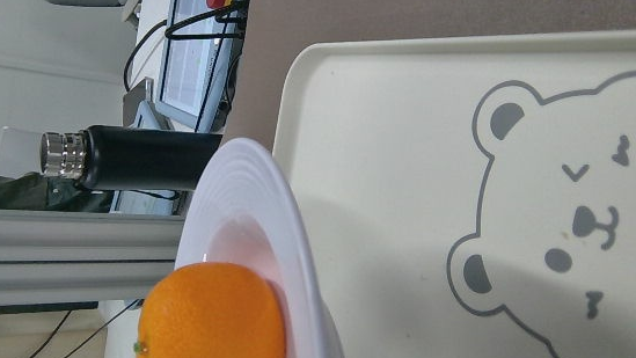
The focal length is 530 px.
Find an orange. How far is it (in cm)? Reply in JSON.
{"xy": [210, 348], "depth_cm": 16.5}
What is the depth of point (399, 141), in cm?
29.3
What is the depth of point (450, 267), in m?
0.26
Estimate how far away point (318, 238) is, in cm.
34.5
